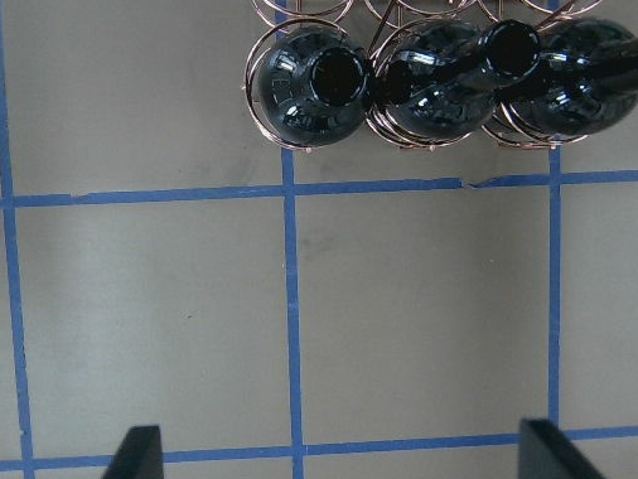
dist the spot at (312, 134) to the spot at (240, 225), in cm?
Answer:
18.2 centimeters.
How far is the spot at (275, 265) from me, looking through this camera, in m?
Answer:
0.520 meters.
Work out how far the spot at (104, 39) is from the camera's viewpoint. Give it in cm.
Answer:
48.5 centimeters.
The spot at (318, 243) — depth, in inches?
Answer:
20.5 inches.
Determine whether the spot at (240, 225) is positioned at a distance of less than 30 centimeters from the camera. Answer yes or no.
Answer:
No.
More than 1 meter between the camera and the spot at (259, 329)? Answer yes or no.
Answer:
No.
